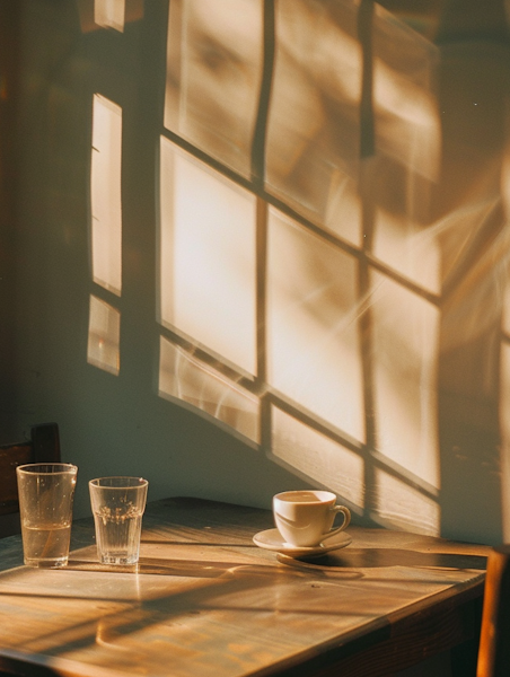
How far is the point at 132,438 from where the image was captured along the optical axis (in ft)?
6.98

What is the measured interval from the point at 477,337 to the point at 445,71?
0.45 m

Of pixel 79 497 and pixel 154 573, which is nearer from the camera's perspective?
pixel 154 573

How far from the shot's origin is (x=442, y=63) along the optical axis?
1.70m

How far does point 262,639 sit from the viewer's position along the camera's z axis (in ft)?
3.82

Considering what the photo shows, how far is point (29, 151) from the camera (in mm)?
2254

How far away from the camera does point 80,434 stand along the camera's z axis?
2212 mm

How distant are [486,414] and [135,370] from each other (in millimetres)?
764

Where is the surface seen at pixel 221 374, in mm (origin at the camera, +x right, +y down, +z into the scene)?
(-66, 70, 1993)

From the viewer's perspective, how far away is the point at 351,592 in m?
1.36

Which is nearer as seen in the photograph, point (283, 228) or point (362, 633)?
point (362, 633)

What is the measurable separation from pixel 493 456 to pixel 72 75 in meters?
1.21

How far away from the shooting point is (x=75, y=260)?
7.21 ft

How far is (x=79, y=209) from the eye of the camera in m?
2.18

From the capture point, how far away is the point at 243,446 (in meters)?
1.97

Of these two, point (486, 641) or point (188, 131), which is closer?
point (486, 641)

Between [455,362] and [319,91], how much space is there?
55 cm

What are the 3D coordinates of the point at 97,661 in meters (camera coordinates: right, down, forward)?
(-0.17, 0.34, 1.09)

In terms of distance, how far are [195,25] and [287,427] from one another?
2.66 ft

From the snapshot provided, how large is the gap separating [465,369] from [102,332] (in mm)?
821

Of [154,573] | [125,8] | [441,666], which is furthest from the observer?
[125,8]

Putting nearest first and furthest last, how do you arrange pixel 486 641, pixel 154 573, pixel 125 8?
pixel 486 641 → pixel 154 573 → pixel 125 8

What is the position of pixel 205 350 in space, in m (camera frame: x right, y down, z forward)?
(-0.10, 0.02, 2.01)
